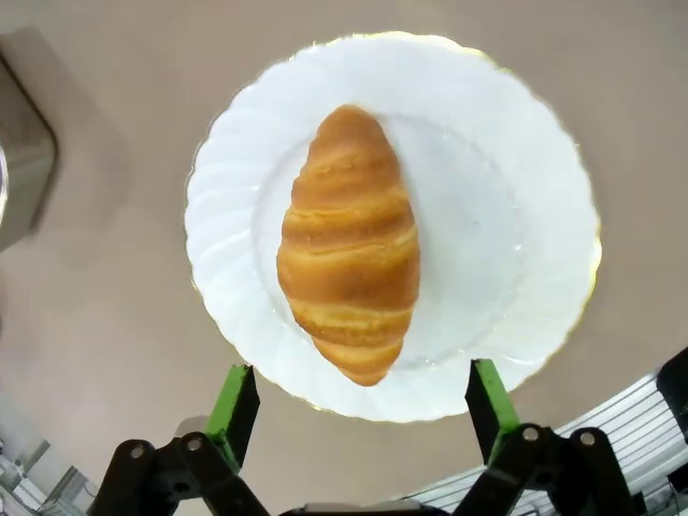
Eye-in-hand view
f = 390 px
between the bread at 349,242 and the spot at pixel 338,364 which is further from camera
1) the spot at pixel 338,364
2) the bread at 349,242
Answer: 1) the spot at pixel 338,364
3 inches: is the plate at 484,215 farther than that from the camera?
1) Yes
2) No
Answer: 1) Yes
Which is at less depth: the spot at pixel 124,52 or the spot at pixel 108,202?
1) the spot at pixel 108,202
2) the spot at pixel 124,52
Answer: 2) the spot at pixel 124,52
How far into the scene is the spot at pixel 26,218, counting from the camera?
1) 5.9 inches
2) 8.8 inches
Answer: 2) 8.8 inches
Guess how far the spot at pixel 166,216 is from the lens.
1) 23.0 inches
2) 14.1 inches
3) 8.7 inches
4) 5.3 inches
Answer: 3) 8.7 inches
